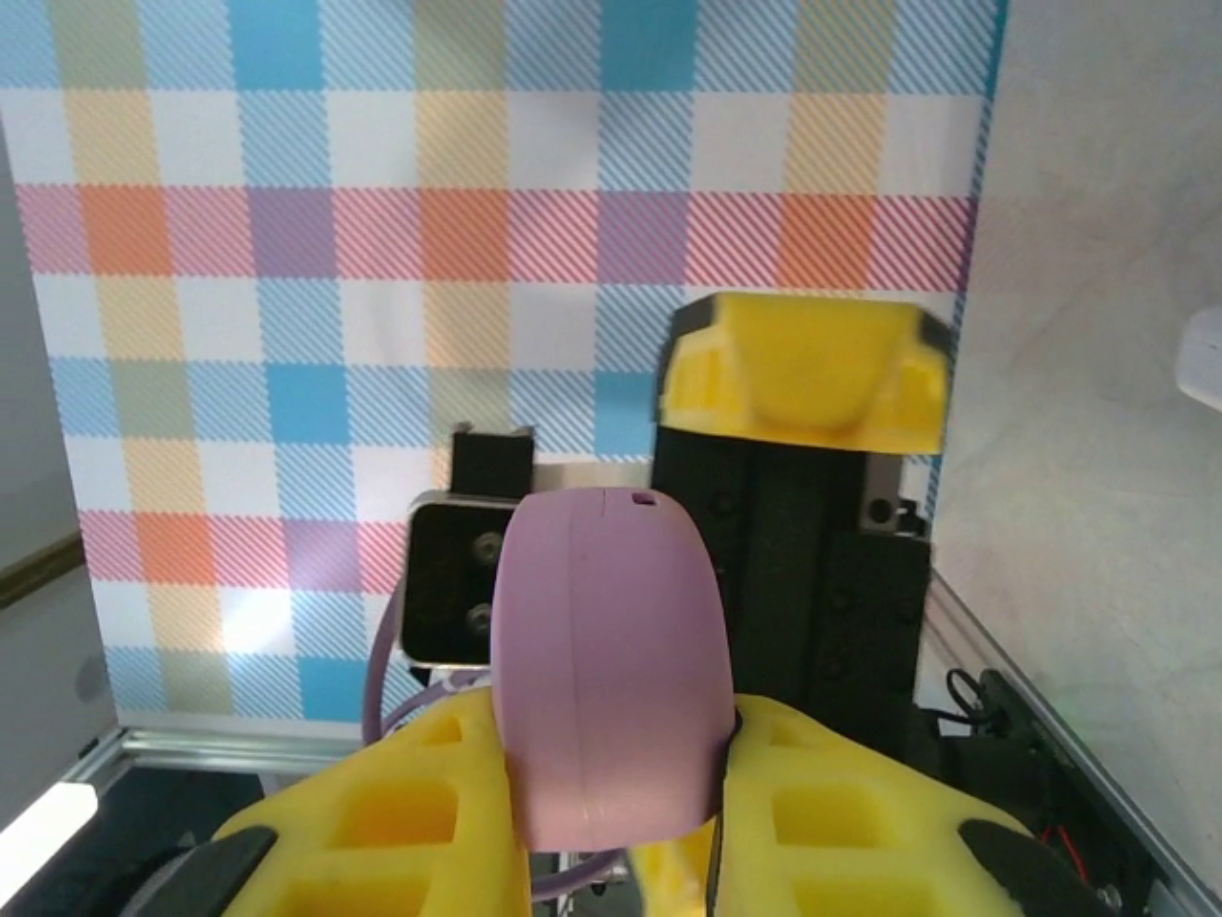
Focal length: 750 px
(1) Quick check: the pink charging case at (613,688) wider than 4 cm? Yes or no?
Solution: no
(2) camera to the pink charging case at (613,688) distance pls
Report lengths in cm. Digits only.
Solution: 7.9
